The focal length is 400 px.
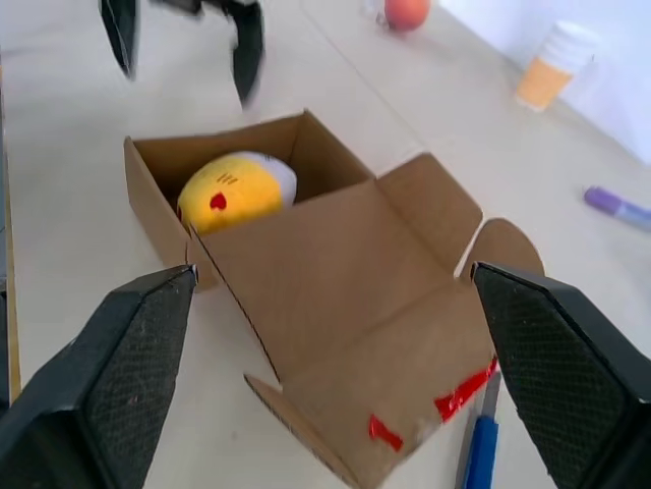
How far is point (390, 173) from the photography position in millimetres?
279

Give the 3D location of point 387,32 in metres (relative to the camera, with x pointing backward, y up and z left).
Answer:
(-0.662, 0.352, -0.113)

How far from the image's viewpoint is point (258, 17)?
274mm

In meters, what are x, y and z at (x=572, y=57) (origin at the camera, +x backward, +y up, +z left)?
(-0.591, 0.278, -0.377)

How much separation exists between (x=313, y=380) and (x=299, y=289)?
0.047 m

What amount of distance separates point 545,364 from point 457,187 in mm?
201

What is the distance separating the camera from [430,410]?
192 millimetres

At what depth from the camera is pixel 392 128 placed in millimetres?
471

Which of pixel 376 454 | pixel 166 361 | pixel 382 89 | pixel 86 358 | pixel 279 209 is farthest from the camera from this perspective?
pixel 382 89

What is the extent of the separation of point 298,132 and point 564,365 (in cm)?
28.3

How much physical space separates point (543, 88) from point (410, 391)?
61.7cm

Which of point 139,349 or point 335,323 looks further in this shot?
point 335,323

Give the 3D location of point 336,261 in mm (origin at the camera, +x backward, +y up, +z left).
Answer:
(-235, -10, -10)

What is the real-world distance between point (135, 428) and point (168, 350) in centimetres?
1.9

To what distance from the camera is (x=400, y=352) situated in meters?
0.213

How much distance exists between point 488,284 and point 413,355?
12.6cm

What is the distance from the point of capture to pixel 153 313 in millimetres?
76

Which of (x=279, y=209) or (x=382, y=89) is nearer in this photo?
(x=279, y=209)

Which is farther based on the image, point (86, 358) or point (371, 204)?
point (371, 204)

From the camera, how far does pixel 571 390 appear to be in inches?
2.61

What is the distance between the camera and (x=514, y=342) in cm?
8.4

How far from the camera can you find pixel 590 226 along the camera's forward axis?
45.5cm

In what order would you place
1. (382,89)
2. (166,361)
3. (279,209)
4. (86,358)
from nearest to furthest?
(86,358) < (166,361) < (279,209) < (382,89)
